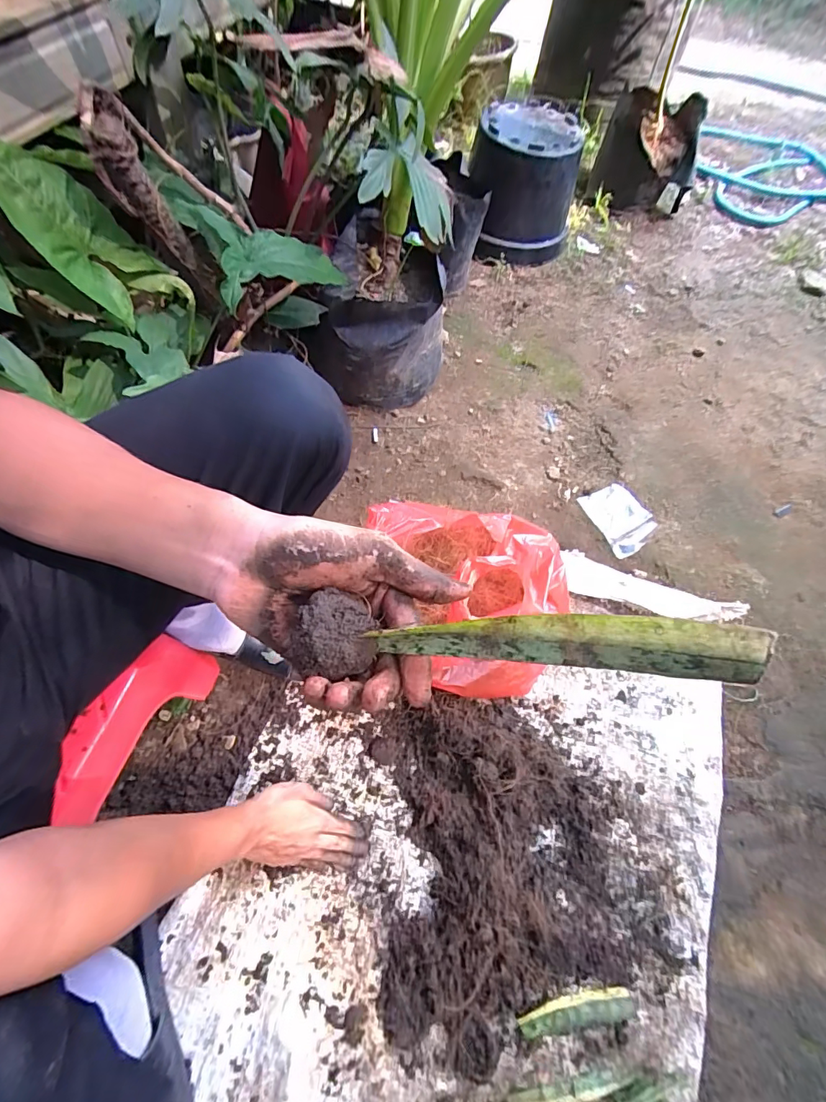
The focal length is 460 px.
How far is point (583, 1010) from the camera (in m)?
0.53
